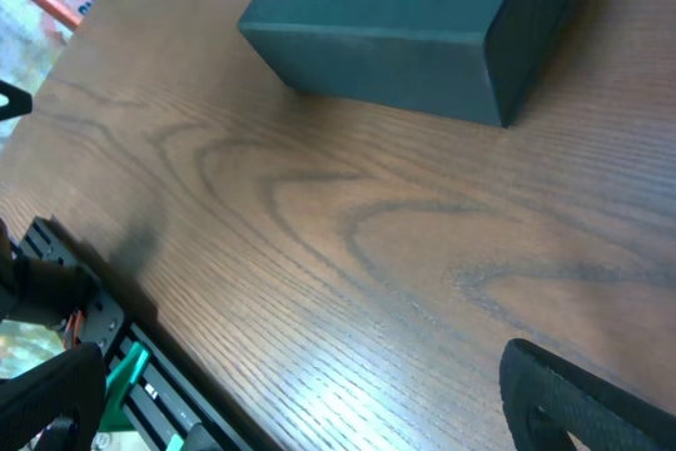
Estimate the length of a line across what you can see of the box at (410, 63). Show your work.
Physical size ≈ 21.0 cm
Edge pixels: (267, 63), (541, 63)
Size in the image = 541 − 267 = 274 px
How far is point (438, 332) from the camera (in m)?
0.24
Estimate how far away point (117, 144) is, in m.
0.55
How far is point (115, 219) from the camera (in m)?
0.48
